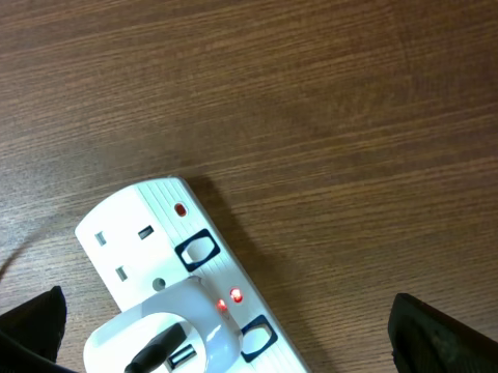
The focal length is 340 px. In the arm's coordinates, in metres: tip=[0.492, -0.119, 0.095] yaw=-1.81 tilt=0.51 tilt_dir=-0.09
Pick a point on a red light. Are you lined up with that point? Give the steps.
Red light: at (234, 293)
Going straight down, the gripper lands at: (242, 262)
Error right in the picture ≈ -0.003 m
Error up in the picture ≈ -0.015 m
Picture right, in the arm's axes = (cos(yaw), sin(yaw)) = (cos(-1.81), sin(-1.81)) = (-0.237, -0.972)
Picture up, in the arm's axes = (-sin(yaw), cos(yaw)) = (0.972, -0.237)
Move = error right × picture right + error up × picture up = -0.003 × (-0.237, -0.972) + (-0.015) × (0.972, -0.237) = (-0.014, 0.006) m
New position = tip + move = (0.492, -0.119) + (-0.014, 0.006) = (0.478, -0.113) m
Distance to move = √((-0.014)² + 0.006²) = 0.015 m
Lined up (within 0.02 m)? 0.015 < 0.02, so yes
